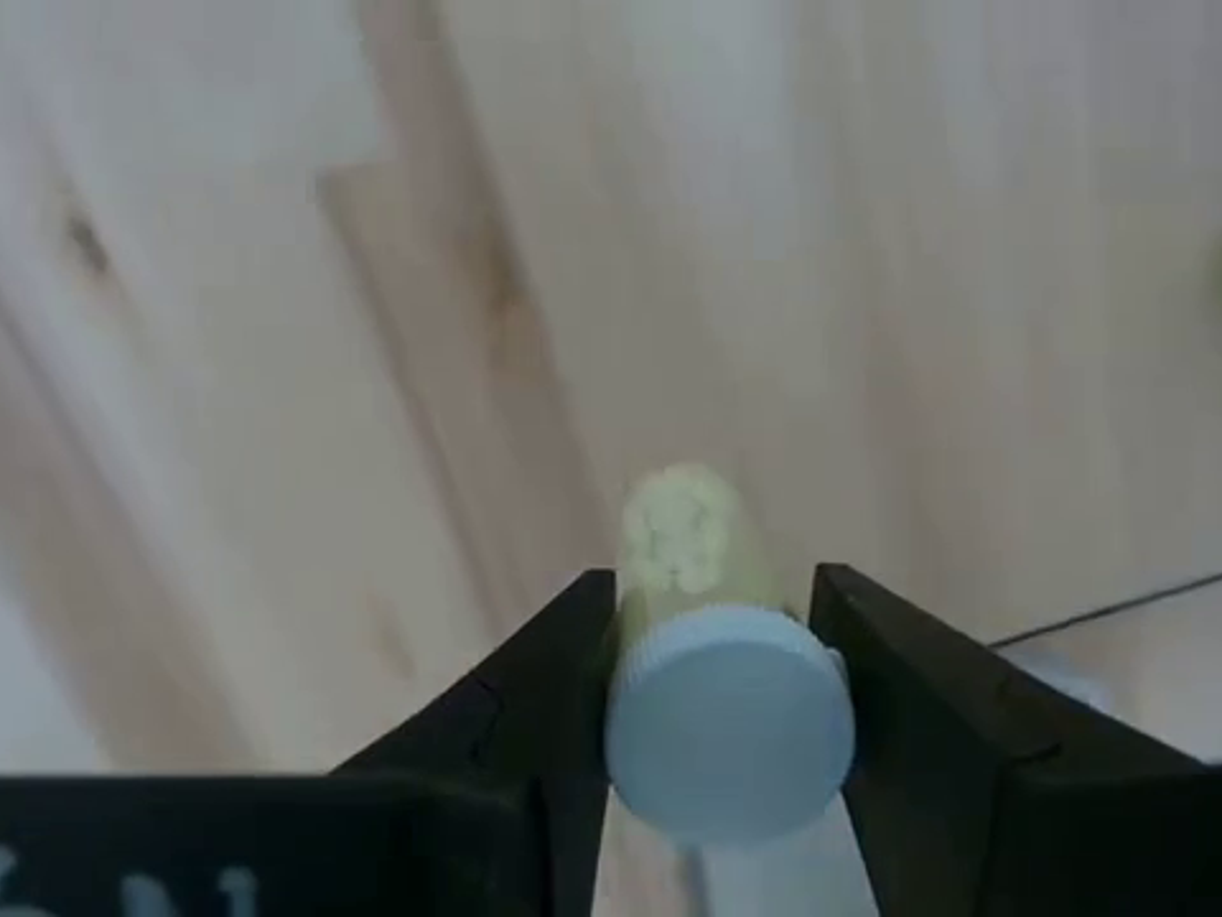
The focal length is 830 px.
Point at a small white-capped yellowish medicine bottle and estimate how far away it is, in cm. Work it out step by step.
Location: (731, 709)
Edge pixels: (622, 653), (831, 653)
Size in the image = 831 − 622 = 209 px
Physical size ≈ 2.1 cm
Distance = focal length × physical size ÷ size in the image = 830 × 2.1 ÷ 209 = 8.3 cm
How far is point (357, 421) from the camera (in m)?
0.203
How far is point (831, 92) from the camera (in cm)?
14.4
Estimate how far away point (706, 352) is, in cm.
15.8
